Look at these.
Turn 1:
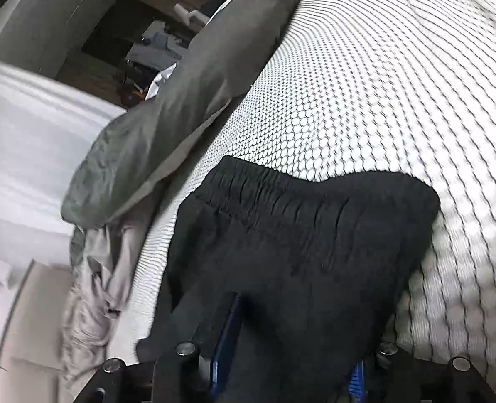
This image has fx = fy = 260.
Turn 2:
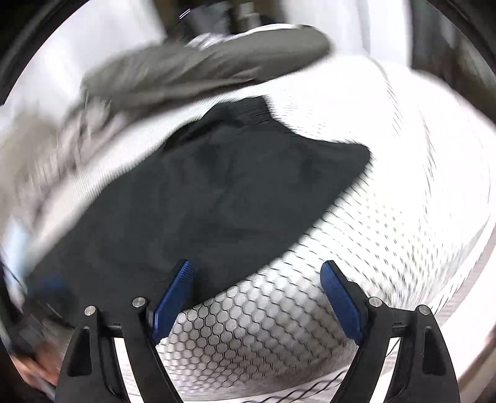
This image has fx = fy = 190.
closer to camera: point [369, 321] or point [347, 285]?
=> point [369, 321]
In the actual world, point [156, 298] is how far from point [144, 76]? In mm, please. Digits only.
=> 602
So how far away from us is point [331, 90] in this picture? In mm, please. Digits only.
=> 318
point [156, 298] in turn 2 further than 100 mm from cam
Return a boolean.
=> False
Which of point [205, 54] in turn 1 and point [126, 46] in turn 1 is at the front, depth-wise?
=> point [205, 54] in turn 1
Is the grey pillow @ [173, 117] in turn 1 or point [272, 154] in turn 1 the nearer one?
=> point [272, 154] in turn 1
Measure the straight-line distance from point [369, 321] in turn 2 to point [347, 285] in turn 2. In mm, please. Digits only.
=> 25
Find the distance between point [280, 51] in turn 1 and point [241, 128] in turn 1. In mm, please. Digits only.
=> 203
